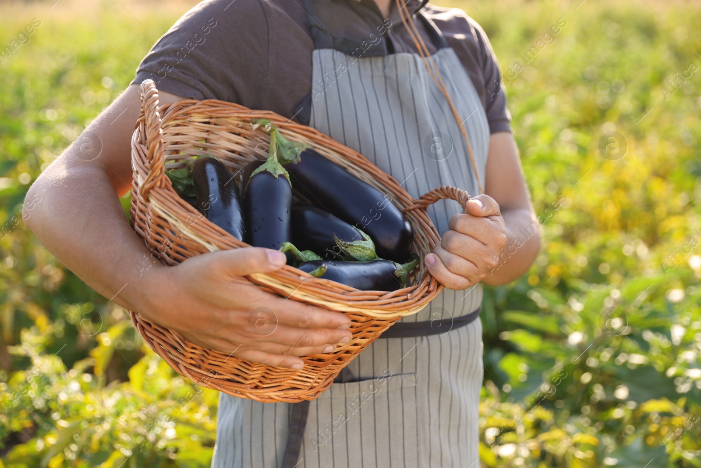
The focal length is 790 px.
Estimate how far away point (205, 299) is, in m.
0.593
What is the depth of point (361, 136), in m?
0.802
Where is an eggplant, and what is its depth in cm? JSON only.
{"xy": [347, 197], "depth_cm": 77.4}
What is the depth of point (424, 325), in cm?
78.3
